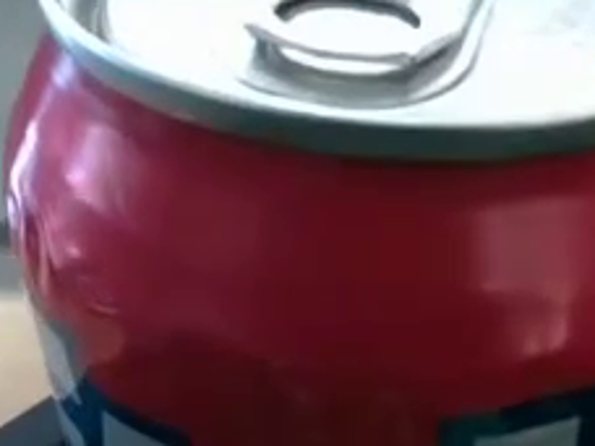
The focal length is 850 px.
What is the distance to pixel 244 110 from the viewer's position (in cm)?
5.6

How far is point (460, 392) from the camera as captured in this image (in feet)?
0.190

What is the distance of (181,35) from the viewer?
6.7cm

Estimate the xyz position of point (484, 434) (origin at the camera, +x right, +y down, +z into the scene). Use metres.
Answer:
(0.013, 0.015, 0.059)

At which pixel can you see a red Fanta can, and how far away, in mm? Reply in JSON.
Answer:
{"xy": [403, 236], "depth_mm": 57}

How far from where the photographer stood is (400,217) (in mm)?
58

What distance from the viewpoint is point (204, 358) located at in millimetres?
60

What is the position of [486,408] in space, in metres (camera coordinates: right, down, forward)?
(0.013, 0.013, 0.058)

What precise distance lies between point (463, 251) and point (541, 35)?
0.071 feet

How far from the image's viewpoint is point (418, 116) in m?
0.056

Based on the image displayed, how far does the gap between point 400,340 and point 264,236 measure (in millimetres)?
12

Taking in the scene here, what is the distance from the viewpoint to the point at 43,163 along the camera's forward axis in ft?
0.218

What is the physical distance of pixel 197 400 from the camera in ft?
0.201
